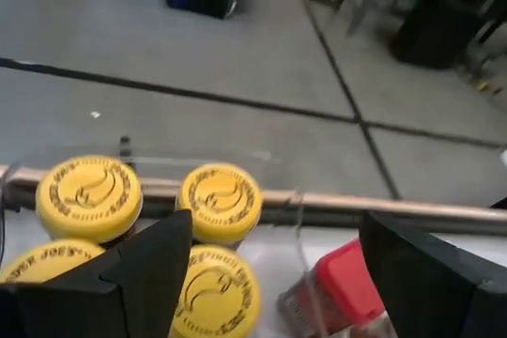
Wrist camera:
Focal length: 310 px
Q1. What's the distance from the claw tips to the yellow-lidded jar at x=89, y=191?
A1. 0.103 metres.

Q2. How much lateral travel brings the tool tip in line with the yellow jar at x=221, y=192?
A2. 0.028 metres to the left.

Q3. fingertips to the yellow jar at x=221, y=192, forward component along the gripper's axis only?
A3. 0.066 metres.

